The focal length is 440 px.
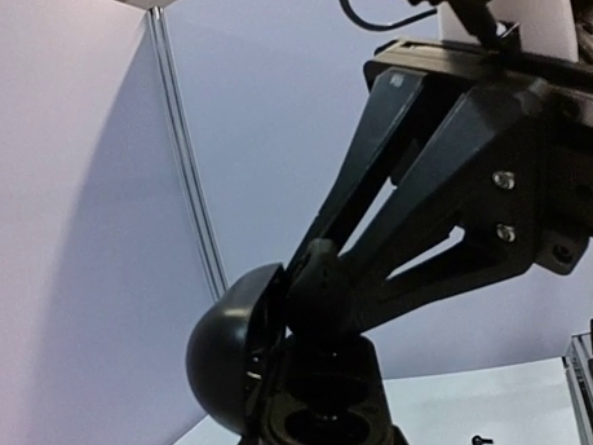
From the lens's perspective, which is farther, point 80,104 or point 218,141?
point 218,141

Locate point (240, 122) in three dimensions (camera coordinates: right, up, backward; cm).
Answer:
(-12.2, 21.8, -94.0)

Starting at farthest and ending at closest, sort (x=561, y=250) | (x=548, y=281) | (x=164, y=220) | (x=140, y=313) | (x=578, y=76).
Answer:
(x=164, y=220), (x=140, y=313), (x=548, y=281), (x=561, y=250), (x=578, y=76)

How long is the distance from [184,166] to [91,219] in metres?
0.308

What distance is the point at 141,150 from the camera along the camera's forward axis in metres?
0.891

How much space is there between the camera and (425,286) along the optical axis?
12.5 centimetres

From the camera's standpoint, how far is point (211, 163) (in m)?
0.990

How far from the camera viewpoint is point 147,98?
931 millimetres

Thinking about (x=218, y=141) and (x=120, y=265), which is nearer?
(x=120, y=265)

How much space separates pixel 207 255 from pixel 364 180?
0.922 meters

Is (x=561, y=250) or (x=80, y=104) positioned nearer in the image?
(x=561, y=250)

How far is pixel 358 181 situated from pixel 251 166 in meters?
0.838

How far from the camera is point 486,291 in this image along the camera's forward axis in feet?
2.541

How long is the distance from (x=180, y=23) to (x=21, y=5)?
411 mm

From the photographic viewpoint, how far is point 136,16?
0.925m

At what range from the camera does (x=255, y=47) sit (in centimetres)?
89.5

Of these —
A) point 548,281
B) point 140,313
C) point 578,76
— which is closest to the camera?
point 578,76

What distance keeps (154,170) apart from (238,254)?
0.267m

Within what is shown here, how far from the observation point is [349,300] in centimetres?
10.7

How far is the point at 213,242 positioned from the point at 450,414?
0.642 m

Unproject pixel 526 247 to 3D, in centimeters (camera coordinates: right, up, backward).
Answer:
(7.2, -0.8, -12.5)

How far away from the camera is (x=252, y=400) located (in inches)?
3.45

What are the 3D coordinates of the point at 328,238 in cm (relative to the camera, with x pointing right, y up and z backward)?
(0.9, -0.4, -12.2)
